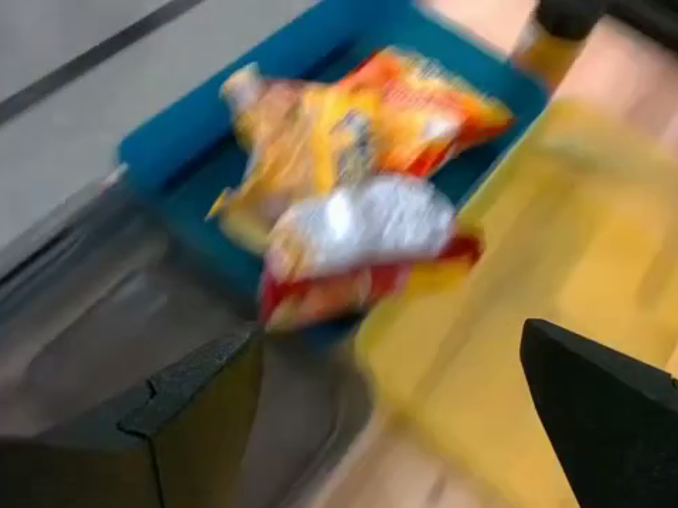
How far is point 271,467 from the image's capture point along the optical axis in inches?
10.66

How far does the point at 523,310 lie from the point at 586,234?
91mm

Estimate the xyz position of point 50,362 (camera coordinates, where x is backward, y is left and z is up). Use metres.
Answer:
(-0.288, 0.180, -0.068)

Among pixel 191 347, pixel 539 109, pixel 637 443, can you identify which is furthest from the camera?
pixel 539 109

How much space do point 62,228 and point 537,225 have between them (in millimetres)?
327

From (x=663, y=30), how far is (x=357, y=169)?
0.382 meters

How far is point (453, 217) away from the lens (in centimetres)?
21.4

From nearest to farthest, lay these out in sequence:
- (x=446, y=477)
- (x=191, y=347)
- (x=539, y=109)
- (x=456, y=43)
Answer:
(x=446, y=477)
(x=191, y=347)
(x=539, y=109)
(x=456, y=43)

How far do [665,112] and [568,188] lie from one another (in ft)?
0.479

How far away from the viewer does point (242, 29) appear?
16.61 inches

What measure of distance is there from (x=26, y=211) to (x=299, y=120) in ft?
0.689

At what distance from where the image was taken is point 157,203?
0.924 feet

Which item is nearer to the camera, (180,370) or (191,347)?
(180,370)

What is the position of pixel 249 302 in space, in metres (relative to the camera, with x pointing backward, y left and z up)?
(-0.315, 0.061, -0.033)

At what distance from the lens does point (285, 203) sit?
11.46 inches

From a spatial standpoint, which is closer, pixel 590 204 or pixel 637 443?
pixel 637 443

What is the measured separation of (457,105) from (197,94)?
0.184 m

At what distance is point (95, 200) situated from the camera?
0.267 m

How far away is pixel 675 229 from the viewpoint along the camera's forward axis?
0.364 metres

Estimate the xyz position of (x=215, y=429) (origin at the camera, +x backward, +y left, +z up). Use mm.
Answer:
(-79, 21, -30)

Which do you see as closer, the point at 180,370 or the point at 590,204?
the point at 180,370

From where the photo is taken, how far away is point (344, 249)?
0.214 m

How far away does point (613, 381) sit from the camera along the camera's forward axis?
7.3cm
